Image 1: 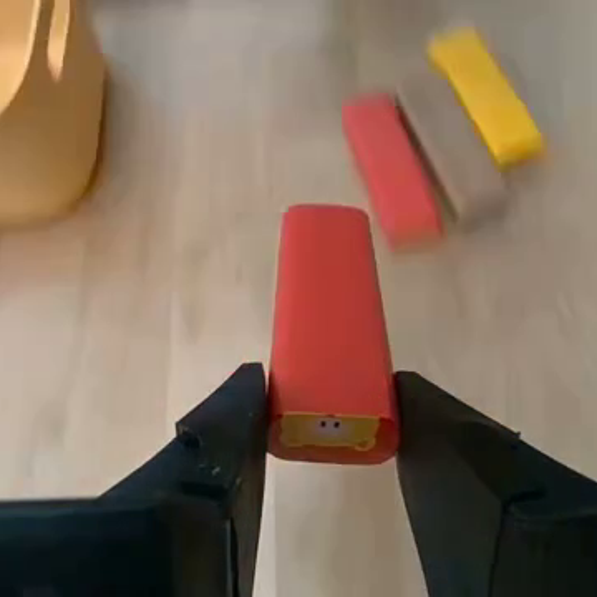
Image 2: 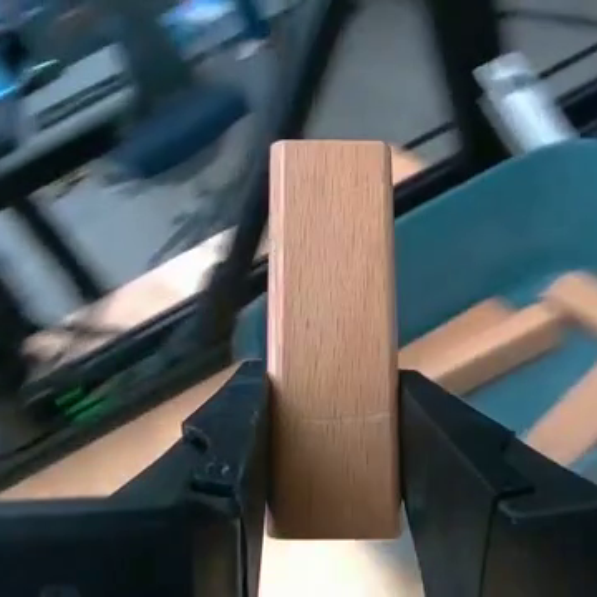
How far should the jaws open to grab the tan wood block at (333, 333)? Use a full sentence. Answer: In reality, the tan wood block at (333, 333) is 2.3 cm wide.
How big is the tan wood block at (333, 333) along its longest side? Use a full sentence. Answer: The actual length of the tan wood block at (333, 333) is close to 7.3 cm.
